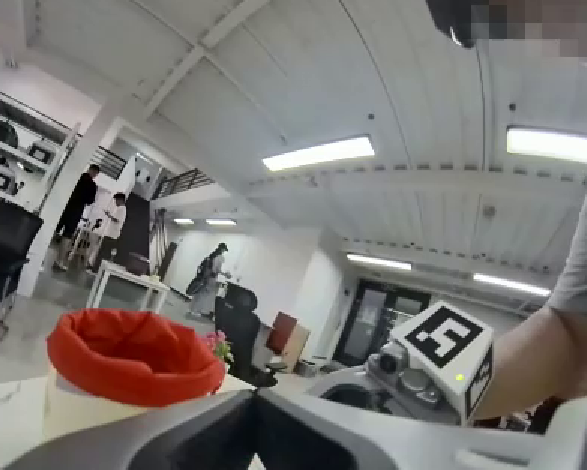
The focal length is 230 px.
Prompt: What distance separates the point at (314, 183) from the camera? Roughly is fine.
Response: 3.2 metres, roughly.

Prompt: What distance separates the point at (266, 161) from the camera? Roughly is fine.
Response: 2.5 metres, roughly.

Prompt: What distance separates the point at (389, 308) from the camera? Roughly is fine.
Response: 4.9 metres, roughly.

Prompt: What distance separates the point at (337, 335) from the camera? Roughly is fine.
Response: 5.1 metres, roughly.

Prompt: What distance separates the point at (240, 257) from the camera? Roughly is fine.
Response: 5.0 metres, roughly.

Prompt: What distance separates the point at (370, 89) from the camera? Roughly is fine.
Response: 1.8 metres, roughly.

